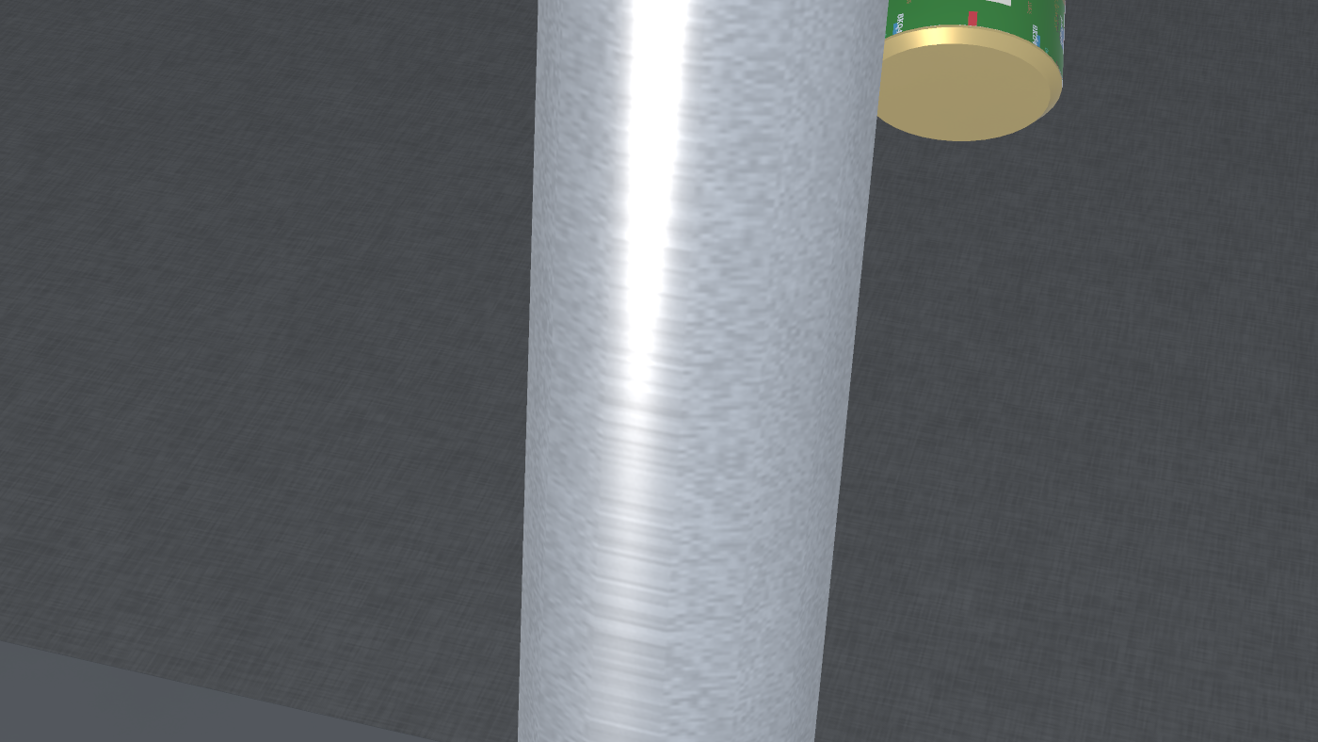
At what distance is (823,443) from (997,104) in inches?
19.45

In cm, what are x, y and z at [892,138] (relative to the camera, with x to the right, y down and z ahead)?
(26.1, -26.0, 250.7)

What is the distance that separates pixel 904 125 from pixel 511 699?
42.66 inches

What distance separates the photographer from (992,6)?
0.768 m

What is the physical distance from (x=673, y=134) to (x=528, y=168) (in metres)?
2.171

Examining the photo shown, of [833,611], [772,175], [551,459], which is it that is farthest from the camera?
[833,611]

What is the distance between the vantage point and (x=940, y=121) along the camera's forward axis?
0.814 m

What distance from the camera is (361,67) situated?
8.604 ft

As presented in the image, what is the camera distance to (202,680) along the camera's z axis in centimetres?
183.5

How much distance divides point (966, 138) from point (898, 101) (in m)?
0.035

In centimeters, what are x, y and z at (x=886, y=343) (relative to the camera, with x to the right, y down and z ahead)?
(22.4, -2.7, 220.6)

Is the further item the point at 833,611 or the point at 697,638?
the point at 833,611

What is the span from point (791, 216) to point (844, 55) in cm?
2.3

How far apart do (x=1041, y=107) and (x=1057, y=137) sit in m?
1.751

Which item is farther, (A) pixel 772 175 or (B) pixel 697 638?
(B) pixel 697 638

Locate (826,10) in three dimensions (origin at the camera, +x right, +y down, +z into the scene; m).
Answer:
(0.022, -0.047, 0.291)

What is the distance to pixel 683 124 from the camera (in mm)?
294

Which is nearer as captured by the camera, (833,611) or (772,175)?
(772,175)

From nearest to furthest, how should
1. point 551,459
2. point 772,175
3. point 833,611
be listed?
point 772,175
point 551,459
point 833,611

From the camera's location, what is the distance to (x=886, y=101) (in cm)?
80.5

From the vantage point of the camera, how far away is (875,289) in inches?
89.65

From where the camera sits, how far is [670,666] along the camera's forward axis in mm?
332

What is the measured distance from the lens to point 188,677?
183.7 cm
